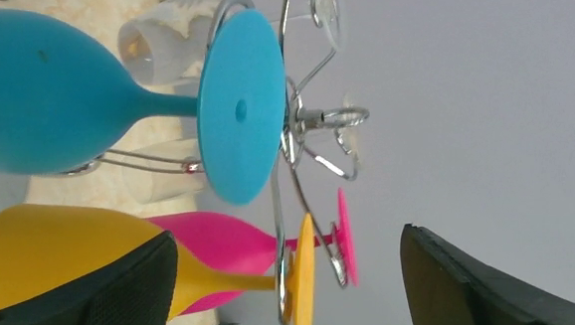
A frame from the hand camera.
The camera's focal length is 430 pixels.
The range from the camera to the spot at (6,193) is 41 cm.
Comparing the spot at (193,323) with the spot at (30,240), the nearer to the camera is the spot at (30,240).
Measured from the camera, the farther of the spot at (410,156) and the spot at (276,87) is the spot at (410,156).
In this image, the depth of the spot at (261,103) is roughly 19 cm.
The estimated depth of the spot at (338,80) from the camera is 73 cm.
